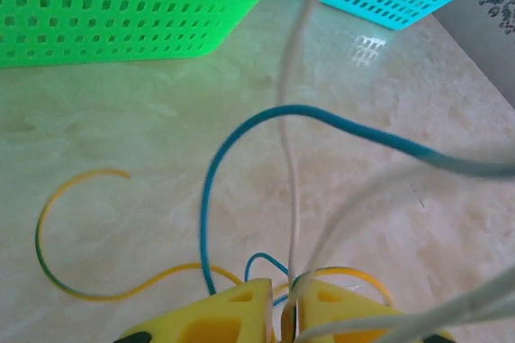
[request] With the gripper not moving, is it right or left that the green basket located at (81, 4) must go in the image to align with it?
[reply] right
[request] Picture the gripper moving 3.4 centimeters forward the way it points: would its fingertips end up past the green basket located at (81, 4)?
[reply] nope
